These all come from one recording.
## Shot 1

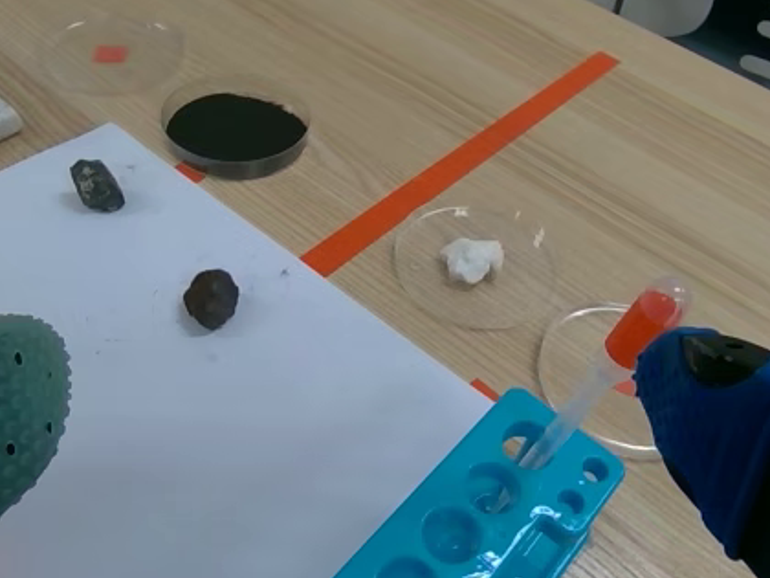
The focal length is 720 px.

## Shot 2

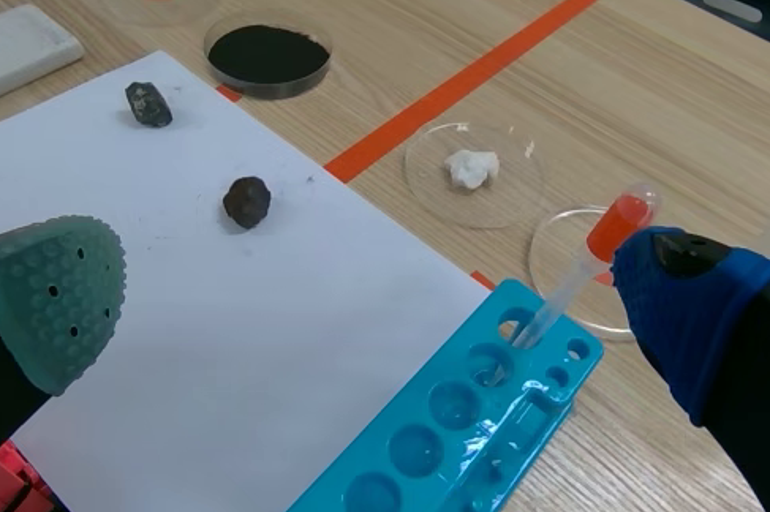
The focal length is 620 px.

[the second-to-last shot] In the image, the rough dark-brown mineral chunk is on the left.
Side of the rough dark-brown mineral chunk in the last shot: left.
